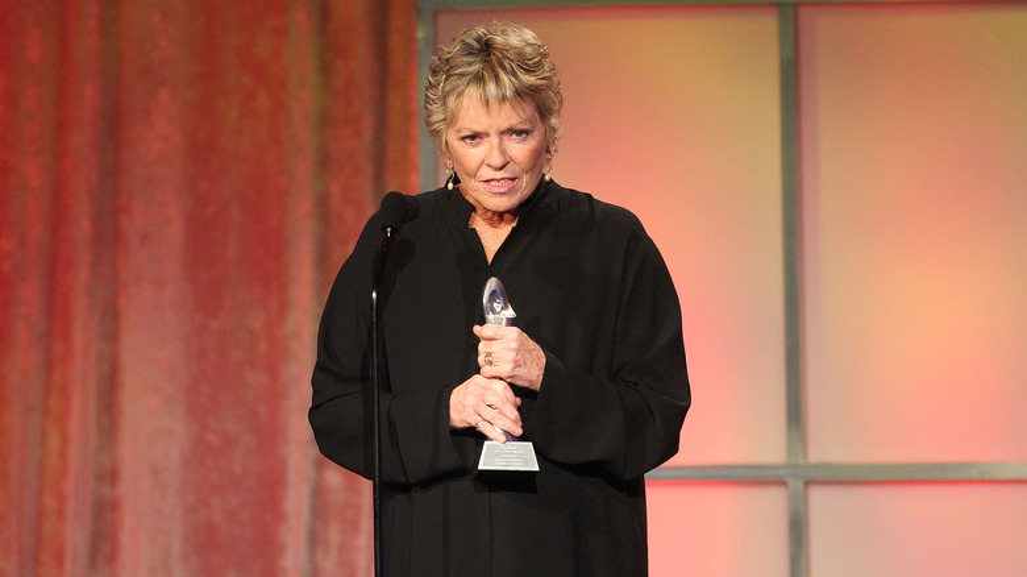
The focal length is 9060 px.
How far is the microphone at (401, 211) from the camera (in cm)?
1126.4
